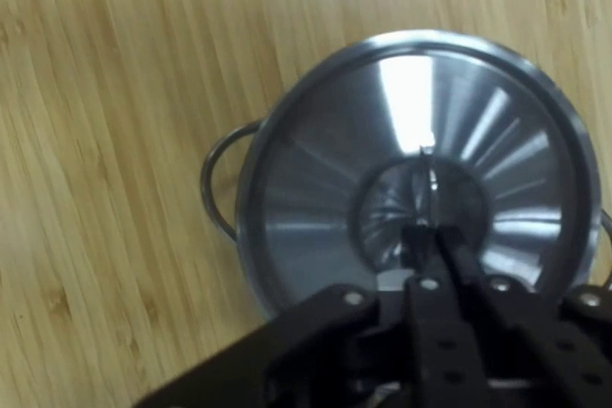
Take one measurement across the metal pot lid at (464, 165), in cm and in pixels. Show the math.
True span ~ 11.0 cm
Edges: (242, 176), (594, 159)
Span in pixels = sqrt((594 - 242)**2 + (176 - 159)**2) = 352 px
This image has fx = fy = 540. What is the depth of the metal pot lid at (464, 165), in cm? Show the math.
Distance from the camera = focal length * true span / span in pixels = 540 * 11.0 / 352 = 16.9 cm
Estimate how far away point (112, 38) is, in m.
0.22
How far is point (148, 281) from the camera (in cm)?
23.8
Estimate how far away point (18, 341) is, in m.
0.24
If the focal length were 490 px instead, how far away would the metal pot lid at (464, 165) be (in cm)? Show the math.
Distance from the camera = focal length * true span / span in pixels = 490 * 11.0 / 352 = 15.3 cm
